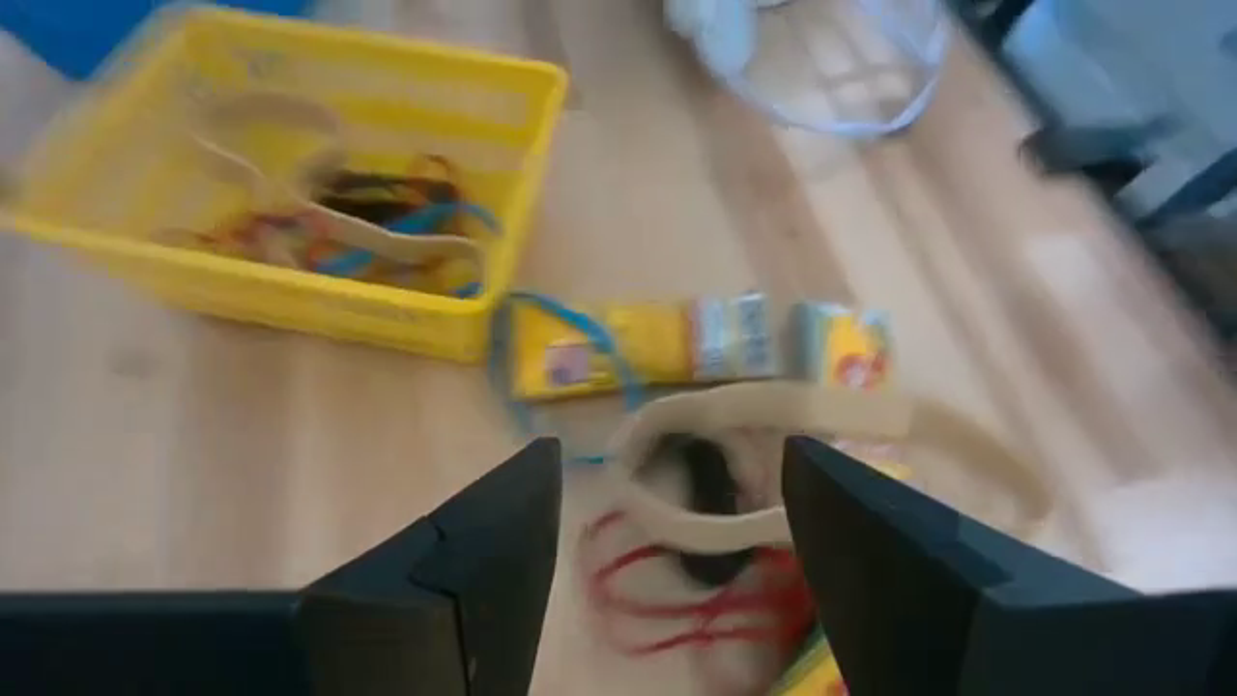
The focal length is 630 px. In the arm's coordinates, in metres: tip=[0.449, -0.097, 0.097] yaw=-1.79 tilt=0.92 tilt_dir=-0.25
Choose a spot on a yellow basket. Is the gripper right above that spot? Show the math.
Yellow basket: pixel (118, 184)
Spot straight below the gripper: (645, 594)
Gap right in the image ≈ -0.183 m
Gap up in the image ≈ 0.122 m
Image right, in the arm's axes = (cos(yaw), sin(yaw)) = (cos(-1.79), sin(-1.79)) = (-0.217, -0.976)
Image up, in the arm's axes = (-sin(yaw), cos(yaw)) = (0.976, -0.217)
Move = gap right × image right + gap up × image up = -0.183 × (-0.217, -0.976) + 0.122 × (0.976, -0.217) = (0.159, 0.152) m
New position = tip + move = (0.449, -0.097) + (0.159, 0.152) = (0.608, 0.055) m
Length of the move = √(0.159² + 0.152²) = 0.220 m
Lined up (within 0.02 m)? 0.220 ≥ 0.02, so no
